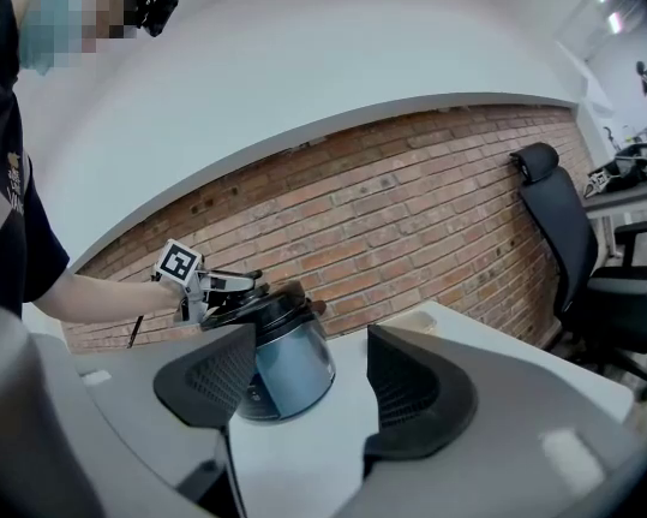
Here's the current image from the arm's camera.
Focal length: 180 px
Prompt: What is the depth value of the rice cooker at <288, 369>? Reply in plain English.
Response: About 28.8 centimetres from the camera.

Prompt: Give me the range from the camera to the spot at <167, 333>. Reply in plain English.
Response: Somewhere near 62.6 centimetres.

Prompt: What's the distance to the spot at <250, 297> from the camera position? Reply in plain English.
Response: About 34.3 centimetres from the camera.

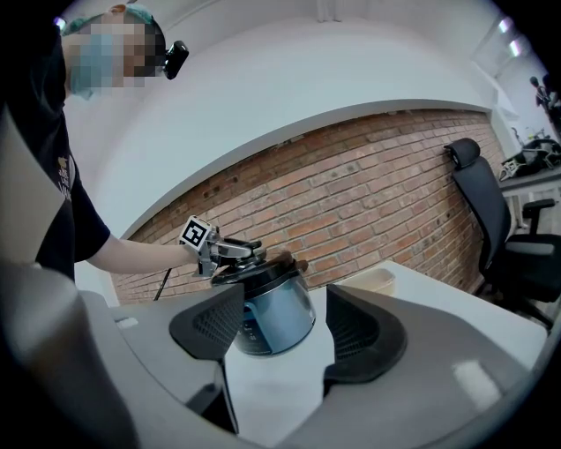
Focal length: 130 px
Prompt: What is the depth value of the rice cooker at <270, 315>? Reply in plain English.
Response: About 25.1 centimetres from the camera.

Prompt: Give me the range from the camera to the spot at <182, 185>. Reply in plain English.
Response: Somewhere near 56.5 centimetres.

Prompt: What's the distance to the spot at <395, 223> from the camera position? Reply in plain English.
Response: About 48.6 centimetres from the camera.

